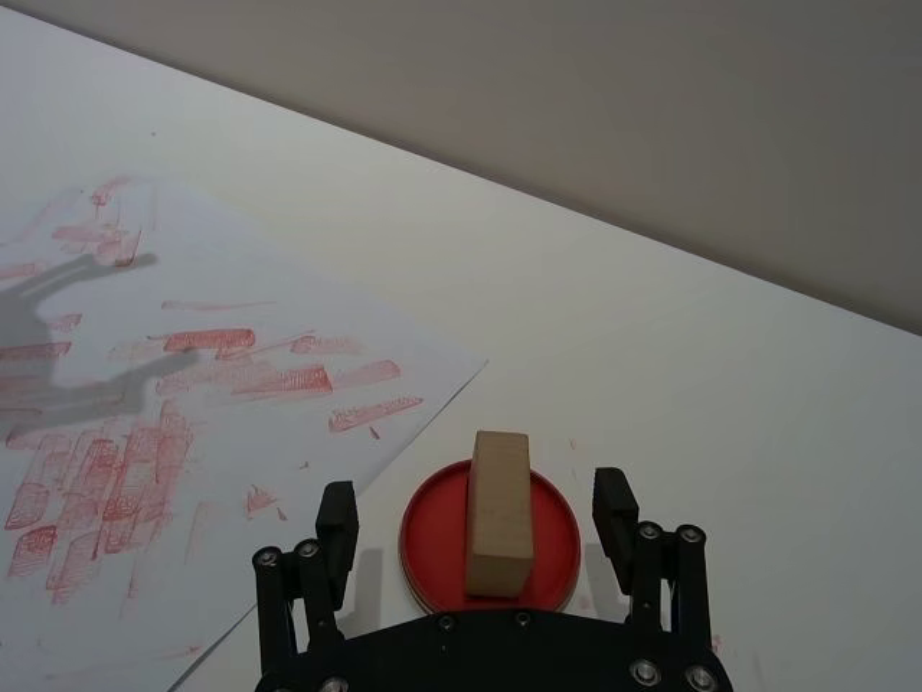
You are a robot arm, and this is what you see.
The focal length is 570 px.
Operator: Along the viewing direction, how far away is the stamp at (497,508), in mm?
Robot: ~181 mm.
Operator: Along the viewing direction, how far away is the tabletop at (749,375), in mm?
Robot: ~282 mm.
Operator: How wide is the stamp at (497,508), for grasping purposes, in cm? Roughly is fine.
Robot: ~2 cm.
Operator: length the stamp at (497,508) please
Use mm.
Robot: ~55 mm.
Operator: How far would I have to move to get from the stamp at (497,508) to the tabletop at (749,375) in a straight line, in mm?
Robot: ~171 mm.
